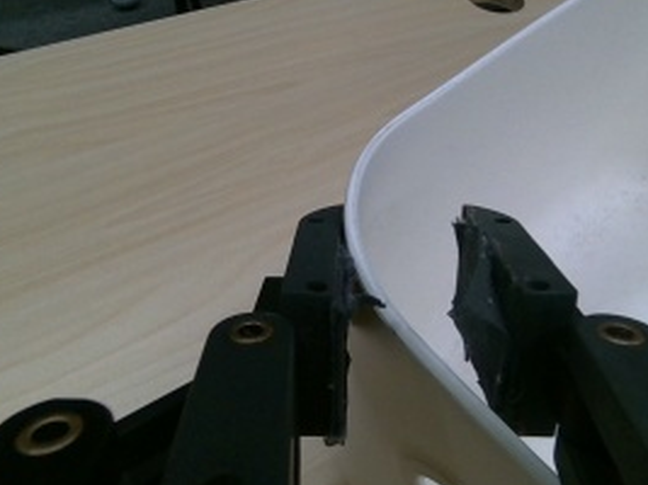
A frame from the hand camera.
Along the camera's viewing axis, the point at <86, 340> is 239 millimetres out.
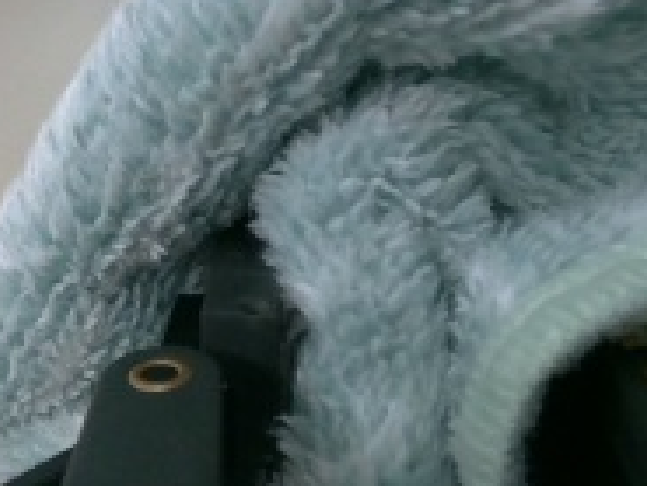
Along the camera's viewing axis, the cloth located at <508, 47> is 69 millimetres out.
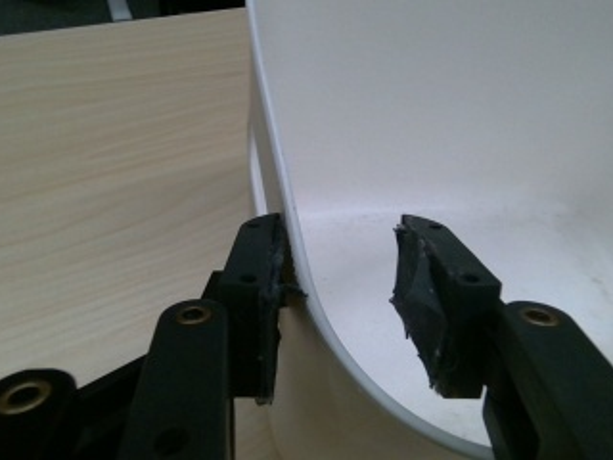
Along the camera's viewing axis, the point at <579, 209> is 294 millimetres out.
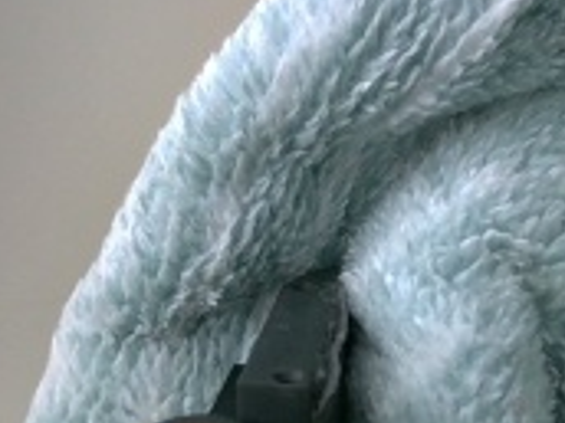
Along the camera's viewing axis, the fluffy pale-green towel located at <500, 277> is 76 millimetres out.
